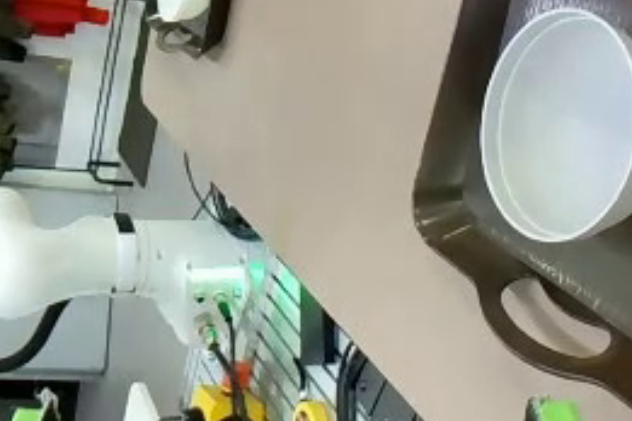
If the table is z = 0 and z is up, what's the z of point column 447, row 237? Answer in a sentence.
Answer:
It's 1.8 centimetres up.
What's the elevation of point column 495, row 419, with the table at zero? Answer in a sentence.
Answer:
It's 0.0 centimetres up.
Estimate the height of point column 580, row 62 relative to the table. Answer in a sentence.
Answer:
It's 2.6 centimetres up.
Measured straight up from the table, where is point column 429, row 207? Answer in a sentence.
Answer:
It's 2.1 centimetres up.
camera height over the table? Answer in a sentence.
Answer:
The camera is at 33.6 centimetres.
